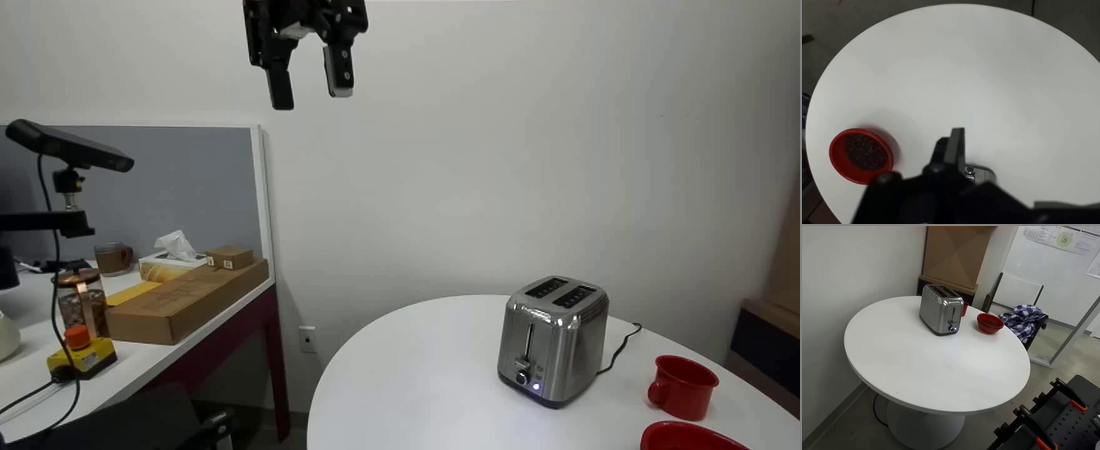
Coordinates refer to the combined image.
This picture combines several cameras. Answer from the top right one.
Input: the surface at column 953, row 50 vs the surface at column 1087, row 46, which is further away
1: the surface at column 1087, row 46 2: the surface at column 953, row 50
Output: 1
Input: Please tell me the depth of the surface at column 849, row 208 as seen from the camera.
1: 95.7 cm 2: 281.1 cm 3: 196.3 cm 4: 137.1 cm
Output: 1
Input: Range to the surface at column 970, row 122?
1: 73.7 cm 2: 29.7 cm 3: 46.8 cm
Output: 1
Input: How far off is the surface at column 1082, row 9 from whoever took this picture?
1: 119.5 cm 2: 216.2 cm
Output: 1
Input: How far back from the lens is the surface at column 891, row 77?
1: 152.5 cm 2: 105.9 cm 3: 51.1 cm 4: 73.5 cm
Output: 4
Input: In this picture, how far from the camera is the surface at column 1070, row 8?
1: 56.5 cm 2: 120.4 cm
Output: 2
